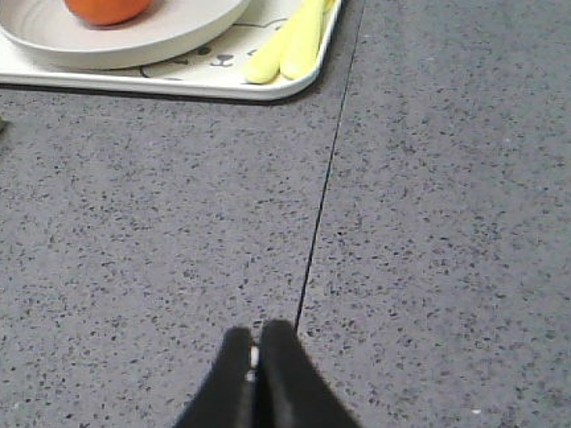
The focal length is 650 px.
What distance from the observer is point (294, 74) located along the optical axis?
1.370ft

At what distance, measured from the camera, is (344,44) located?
1.511ft

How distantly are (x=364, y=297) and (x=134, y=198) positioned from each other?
141 millimetres

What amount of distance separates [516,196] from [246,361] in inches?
10.69

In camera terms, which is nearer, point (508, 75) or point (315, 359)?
point (315, 359)

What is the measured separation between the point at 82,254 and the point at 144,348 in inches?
2.80

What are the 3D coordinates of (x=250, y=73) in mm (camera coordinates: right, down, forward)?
(-23, -92, 422)

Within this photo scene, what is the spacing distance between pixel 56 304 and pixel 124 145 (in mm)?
121

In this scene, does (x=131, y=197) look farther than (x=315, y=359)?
Yes

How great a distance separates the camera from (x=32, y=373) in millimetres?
281

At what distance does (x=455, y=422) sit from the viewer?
25.3 cm

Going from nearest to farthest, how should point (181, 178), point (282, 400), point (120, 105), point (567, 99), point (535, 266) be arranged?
1. point (282, 400)
2. point (535, 266)
3. point (181, 178)
4. point (567, 99)
5. point (120, 105)

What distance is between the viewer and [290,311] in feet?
0.965

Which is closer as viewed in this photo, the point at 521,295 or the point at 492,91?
the point at 521,295

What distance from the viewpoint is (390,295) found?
0.298m

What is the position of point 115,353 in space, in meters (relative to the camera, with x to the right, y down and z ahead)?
(-0.075, 0.061, 0.285)

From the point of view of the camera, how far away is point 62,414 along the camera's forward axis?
0.266 m

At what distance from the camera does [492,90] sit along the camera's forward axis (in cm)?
40.7

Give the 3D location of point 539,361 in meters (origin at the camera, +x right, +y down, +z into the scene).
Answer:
(0.102, 0.059, 0.269)

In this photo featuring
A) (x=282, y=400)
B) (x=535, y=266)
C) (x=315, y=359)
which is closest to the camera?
(x=282, y=400)

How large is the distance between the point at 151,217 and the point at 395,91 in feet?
0.576

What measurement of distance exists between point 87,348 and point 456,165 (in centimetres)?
21.2

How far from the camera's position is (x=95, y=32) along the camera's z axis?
489mm
